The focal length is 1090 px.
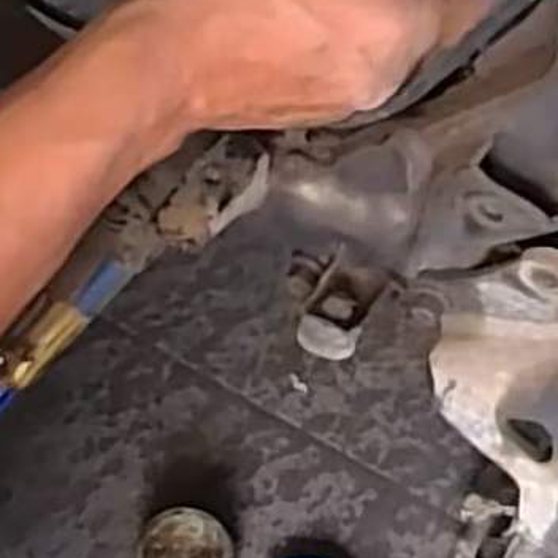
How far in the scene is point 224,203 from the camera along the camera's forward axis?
1.482 ft

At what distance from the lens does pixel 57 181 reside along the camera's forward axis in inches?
14.09

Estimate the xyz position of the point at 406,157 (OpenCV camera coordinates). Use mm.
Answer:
(46, -43, 411)

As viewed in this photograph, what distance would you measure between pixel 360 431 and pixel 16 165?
403 mm

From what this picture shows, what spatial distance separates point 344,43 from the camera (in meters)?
0.39

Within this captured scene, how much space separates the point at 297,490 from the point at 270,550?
0.04 m

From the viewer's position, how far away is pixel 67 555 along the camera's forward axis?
0.65 m

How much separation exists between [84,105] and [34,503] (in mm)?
374

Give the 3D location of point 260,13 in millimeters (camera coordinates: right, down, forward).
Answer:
(-7, -87, 376)

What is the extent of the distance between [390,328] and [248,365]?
9.9cm

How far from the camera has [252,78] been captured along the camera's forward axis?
388mm

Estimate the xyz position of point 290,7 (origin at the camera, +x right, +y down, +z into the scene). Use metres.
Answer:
(0.003, -0.089, 0.377)

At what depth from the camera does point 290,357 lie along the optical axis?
2.380 ft

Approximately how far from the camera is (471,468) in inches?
27.11

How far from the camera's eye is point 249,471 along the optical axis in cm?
68.5

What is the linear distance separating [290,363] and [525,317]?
0.33 m

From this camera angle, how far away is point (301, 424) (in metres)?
0.70

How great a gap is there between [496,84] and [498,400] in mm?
117
